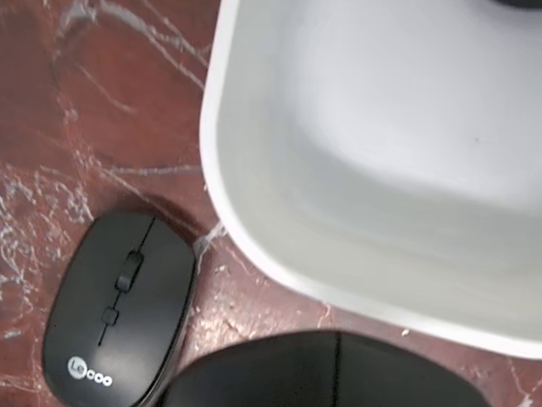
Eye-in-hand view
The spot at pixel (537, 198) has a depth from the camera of 206 mm.
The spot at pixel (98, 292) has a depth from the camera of 215 mm.
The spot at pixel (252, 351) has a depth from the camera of 77 mm.
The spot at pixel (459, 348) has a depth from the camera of 218 mm.
